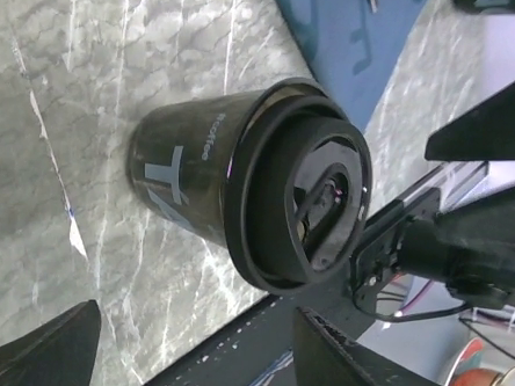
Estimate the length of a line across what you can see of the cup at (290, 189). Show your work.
True span ≈ 11.2 cm
Edge pixels: (177, 104), (357, 239)
Span in the image = √((357 - 177)² + (239 - 104)²) = 225 px
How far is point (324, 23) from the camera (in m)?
0.321
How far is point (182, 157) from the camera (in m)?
0.205
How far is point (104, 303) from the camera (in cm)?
26.6
